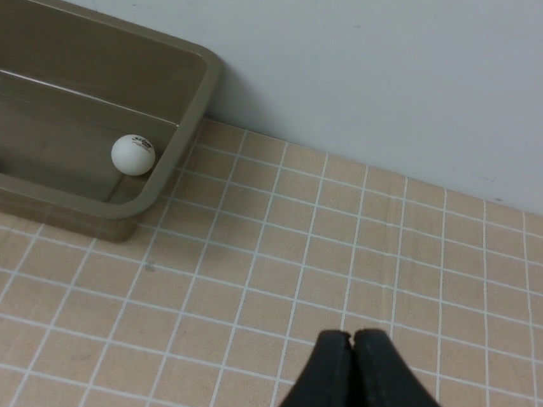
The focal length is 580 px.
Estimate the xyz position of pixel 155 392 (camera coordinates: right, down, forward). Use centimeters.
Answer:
(-9.2, 15.2, 47.1)

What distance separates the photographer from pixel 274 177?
2.057 ft

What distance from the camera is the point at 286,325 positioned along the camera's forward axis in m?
0.521

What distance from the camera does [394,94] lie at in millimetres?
580

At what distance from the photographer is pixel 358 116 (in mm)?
614

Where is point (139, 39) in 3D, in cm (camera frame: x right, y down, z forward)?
(-12.9, -16.2, 59.5)

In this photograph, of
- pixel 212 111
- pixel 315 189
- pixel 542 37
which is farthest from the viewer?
pixel 212 111

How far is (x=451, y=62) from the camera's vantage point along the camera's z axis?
534 millimetres

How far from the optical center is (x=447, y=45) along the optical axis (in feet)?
1.712

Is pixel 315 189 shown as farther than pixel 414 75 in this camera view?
Yes

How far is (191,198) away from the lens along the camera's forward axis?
0.594 m

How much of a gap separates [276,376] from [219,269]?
0.116m

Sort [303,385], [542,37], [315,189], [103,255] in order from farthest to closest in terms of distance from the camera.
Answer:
1. [315,189]
2. [103,255]
3. [542,37]
4. [303,385]

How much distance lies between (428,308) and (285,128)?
255 mm

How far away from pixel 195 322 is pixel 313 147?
0.255m

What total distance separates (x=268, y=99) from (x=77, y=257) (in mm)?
252

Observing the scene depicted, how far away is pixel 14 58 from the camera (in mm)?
646

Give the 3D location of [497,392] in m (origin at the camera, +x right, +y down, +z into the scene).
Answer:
(0.207, 0.173, 0.508)

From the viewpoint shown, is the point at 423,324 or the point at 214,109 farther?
the point at 214,109

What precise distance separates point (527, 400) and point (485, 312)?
0.298 feet

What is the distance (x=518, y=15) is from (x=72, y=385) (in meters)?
0.474

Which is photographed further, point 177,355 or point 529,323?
point 529,323

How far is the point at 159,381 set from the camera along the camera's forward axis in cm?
47.7
